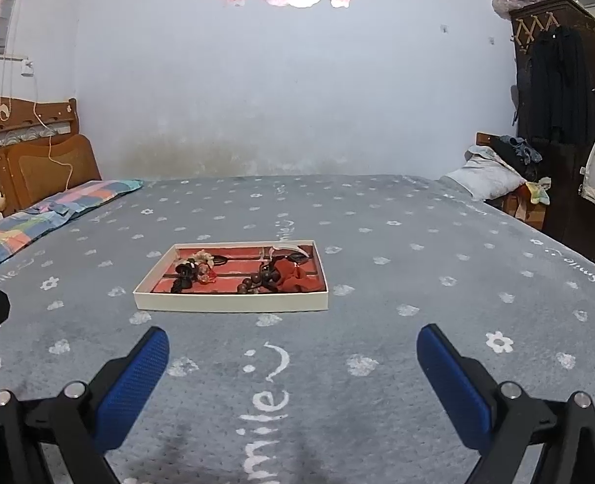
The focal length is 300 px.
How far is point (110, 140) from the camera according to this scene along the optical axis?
159.5 cm

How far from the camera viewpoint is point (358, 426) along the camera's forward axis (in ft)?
0.857

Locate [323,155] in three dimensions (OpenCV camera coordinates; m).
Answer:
(0.157, -0.510, 1.728)

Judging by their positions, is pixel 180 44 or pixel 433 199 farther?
pixel 180 44

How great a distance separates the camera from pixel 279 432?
0.834 feet

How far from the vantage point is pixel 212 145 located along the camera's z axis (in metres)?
1.669

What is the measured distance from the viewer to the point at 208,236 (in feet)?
2.672

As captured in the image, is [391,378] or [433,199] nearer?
[391,378]

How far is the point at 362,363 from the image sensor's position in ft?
1.146

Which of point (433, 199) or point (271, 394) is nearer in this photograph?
point (271, 394)

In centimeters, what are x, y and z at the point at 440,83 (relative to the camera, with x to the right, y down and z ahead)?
(91.6, -100.1, 157.6)

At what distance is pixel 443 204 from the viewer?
3.671 ft

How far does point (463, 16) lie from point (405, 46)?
58.8 centimetres

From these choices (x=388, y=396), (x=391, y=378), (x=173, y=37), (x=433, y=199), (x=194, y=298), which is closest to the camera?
(x=388, y=396)

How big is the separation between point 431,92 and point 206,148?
4.751 feet

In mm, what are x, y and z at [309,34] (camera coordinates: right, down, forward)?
(78, -1205, 1455)

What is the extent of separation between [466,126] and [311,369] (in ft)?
6.443

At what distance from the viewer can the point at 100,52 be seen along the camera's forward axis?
1.362 meters

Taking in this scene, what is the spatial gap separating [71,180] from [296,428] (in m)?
1.734

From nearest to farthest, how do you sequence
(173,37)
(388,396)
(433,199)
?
(388,396) < (433,199) < (173,37)

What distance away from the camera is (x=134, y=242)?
766mm

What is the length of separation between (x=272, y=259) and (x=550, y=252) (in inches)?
31.18

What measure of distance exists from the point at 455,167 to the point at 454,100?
1.475ft
